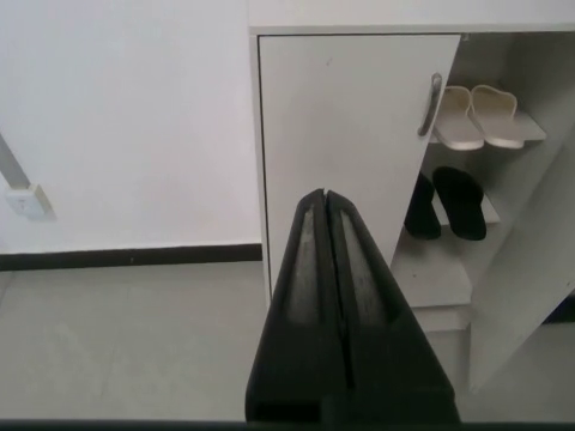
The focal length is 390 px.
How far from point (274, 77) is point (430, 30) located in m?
0.181

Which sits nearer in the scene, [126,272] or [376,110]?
[376,110]

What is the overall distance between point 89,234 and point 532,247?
98.5cm

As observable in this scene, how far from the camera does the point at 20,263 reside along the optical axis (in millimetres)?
1047

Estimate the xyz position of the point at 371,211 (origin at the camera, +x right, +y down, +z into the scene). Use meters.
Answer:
(0.136, -0.006, 0.632)

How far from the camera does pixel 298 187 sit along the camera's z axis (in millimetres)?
577

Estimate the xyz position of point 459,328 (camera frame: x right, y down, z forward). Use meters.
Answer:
(0.425, 0.281, 0.961)

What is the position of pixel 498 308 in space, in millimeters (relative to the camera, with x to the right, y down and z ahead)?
(445, 196, 817)

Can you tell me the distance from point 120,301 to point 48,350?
18.6cm

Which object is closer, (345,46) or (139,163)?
(345,46)

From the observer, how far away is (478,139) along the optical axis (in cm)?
60.3

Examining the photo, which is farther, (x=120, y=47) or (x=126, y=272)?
(x=126, y=272)

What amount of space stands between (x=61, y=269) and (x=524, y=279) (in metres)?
1.109

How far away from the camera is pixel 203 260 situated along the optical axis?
42.36 inches

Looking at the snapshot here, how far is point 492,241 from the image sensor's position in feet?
2.655

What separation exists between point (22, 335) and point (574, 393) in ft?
4.267

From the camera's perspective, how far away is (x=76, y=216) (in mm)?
950

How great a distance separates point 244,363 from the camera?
2.961 ft

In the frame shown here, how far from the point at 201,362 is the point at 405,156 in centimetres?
65.7

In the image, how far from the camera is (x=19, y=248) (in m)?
1.014

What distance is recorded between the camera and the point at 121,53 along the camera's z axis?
69.6 centimetres

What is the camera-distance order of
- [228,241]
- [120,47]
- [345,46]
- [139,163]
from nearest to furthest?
[345,46], [120,47], [139,163], [228,241]

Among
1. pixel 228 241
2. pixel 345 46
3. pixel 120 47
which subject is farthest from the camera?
pixel 228 241
